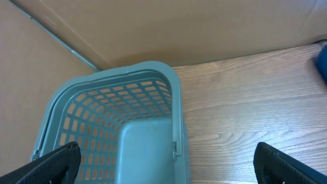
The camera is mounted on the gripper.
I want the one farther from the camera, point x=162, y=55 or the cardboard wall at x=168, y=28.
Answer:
Of point x=162, y=55 and the cardboard wall at x=168, y=28, the one with the larger depth is point x=162, y=55.
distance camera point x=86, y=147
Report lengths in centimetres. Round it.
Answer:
The camera depth at point x=86, y=147 is 43 centimeters.
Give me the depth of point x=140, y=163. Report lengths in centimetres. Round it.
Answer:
Point x=140, y=163 is at a depth of 52 centimeters.
